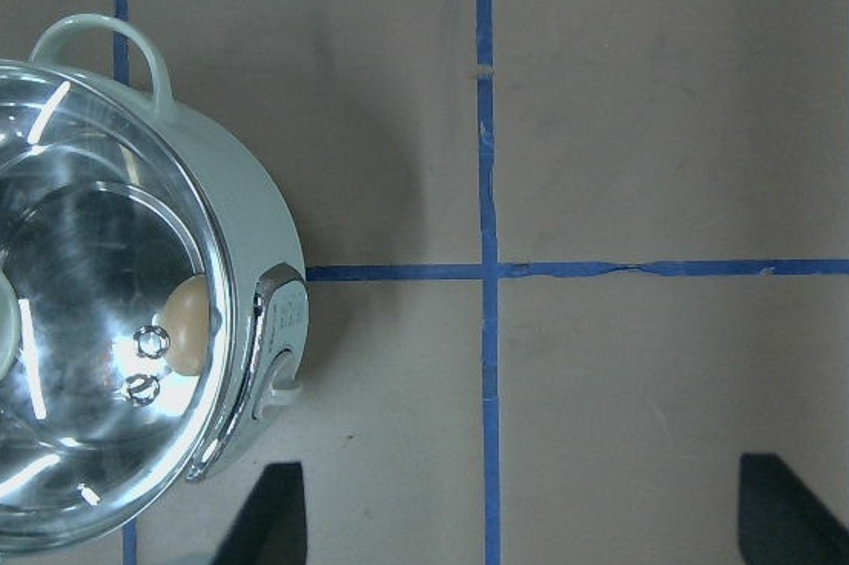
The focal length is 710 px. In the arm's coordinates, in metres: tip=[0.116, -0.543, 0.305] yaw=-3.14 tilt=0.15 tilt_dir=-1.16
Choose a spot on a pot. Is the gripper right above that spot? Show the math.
Pot: at (138, 292)
Where the gripper would land: (512, 325)
Gap right in the image ≈ -0.229 m
Gap up in the image ≈ 0.025 m
Image right, in the arm's axes = (cos(yaw), sin(yaw)) = (cos(-3.14), sin(-3.14)) = (-1.000, -0.002)
Image up, in the arm's axes = (-sin(yaw), cos(yaw)) = (0.002, -1.000)
Move = gap right × image right + gap up × image up = -0.229 × (-1.000, -0.002) + 0.025 × (0.002, -1.000) = (0.229, -0.025) m
New position = tip + move = (0.116, -0.543) + (0.229, -0.025) = (0.345, -0.568) m
Distance to move = √(0.229² + (-0.025)²) = 0.230 m
Lined up (within 0.02 m)? 0.230 ≥ 0.02, so no
